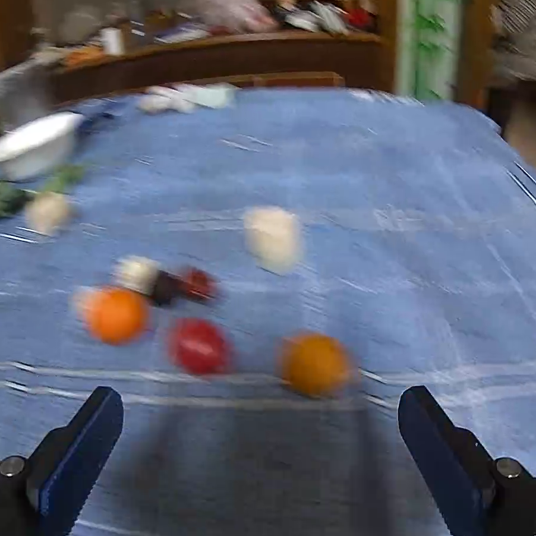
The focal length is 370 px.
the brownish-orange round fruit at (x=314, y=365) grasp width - 31 millimetres
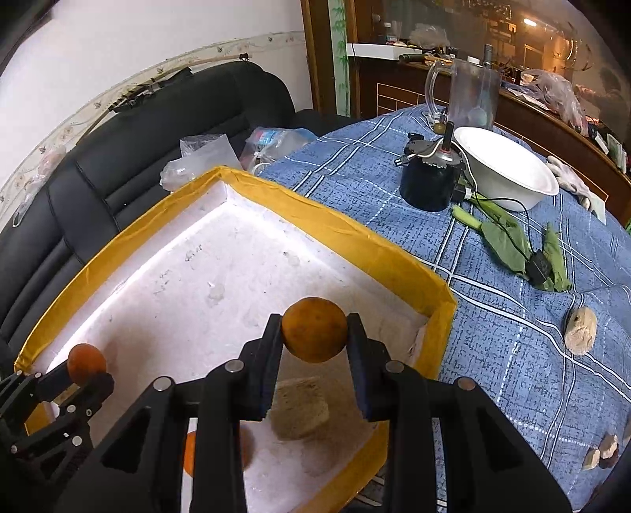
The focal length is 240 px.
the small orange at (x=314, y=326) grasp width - 29 millimetres
